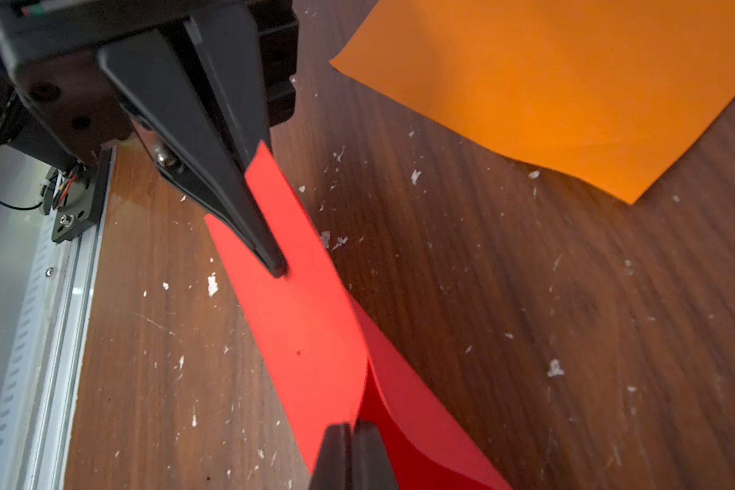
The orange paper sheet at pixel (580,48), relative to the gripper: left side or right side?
right
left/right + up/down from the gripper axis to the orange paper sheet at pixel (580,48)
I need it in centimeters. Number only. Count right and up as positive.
[10.8, 9.3]
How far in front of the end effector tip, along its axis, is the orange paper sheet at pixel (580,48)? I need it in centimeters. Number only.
11.4
